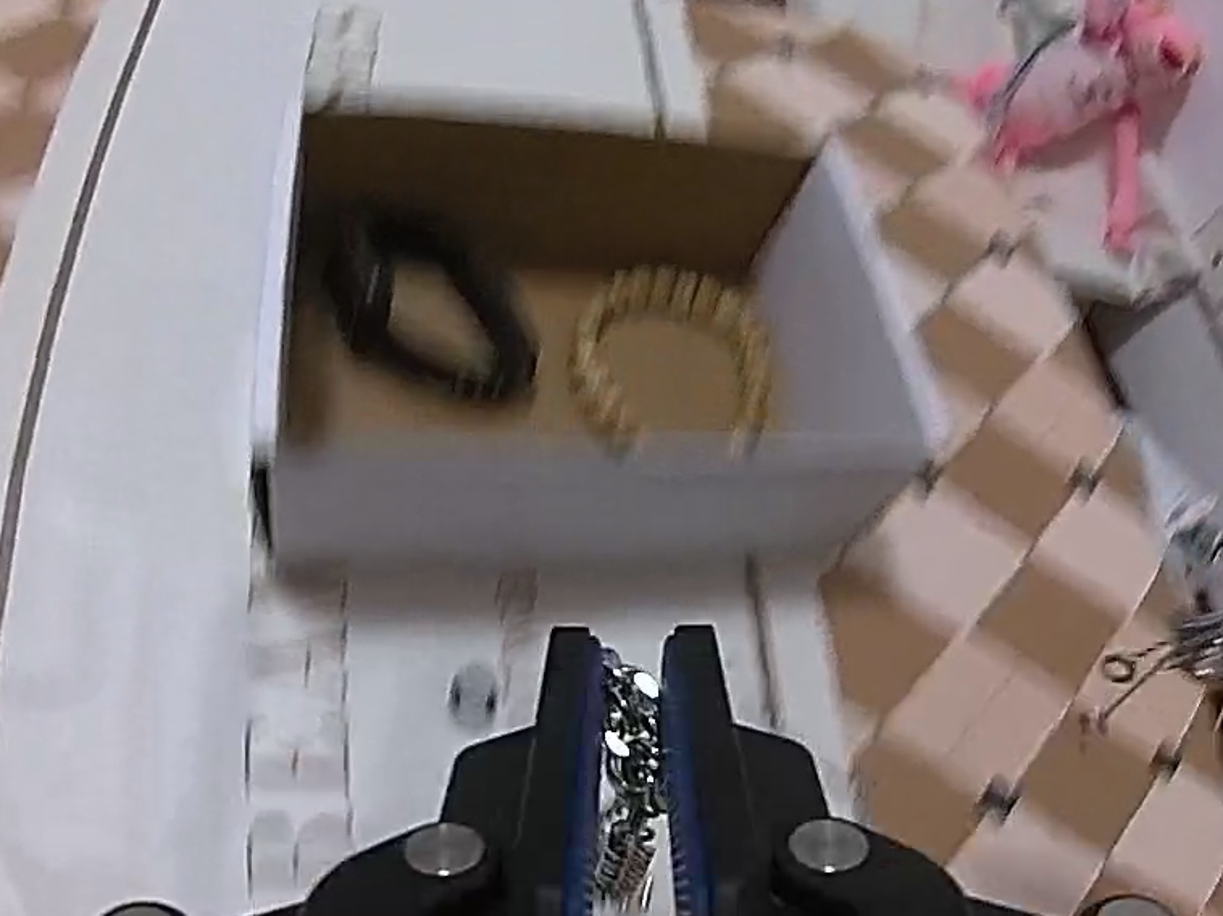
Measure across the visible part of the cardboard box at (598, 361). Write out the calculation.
True span ≈ 13.4 cm
Edge pixels: (597, 561), (600, 132)
Span in pixels = √((600 − 597)² + (561 − 132)²) = 429 px
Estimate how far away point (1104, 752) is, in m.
0.308
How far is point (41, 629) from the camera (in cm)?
23.4
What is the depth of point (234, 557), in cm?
26.4
